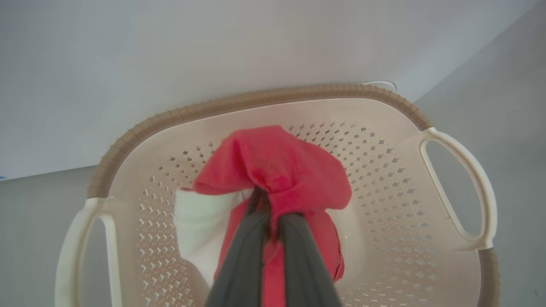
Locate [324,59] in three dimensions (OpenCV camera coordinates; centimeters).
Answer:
(4.2, -7.1, 16.5)

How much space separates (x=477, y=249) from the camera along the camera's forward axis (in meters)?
0.15

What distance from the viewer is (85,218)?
0.14m

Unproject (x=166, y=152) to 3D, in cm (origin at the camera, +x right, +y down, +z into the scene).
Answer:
(-9.9, 0.4, 19.6)

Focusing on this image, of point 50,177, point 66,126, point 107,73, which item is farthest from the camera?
point 50,177

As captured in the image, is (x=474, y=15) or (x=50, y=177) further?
(x=50, y=177)

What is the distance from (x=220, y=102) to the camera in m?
0.18

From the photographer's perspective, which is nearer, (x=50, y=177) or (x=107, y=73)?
(x=107, y=73)

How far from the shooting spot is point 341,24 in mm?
136

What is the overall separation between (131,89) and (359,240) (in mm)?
289

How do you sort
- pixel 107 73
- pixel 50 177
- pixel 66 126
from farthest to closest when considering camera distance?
pixel 50 177, pixel 66 126, pixel 107 73

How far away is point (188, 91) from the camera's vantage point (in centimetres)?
16.4

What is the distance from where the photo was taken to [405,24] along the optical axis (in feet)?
0.48

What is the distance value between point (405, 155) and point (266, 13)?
0.578ft

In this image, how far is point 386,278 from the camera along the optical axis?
0.21m

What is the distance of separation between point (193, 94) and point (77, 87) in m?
0.07

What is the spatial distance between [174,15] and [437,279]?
0.905ft

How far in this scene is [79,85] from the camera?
0.13 metres

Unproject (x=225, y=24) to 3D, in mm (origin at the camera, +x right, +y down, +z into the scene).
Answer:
(-26, -71, 118)

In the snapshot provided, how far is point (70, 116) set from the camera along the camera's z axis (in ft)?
0.52

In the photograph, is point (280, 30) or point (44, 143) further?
point (44, 143)

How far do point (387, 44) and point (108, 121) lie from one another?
241 mm

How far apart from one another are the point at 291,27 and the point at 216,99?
87 mm
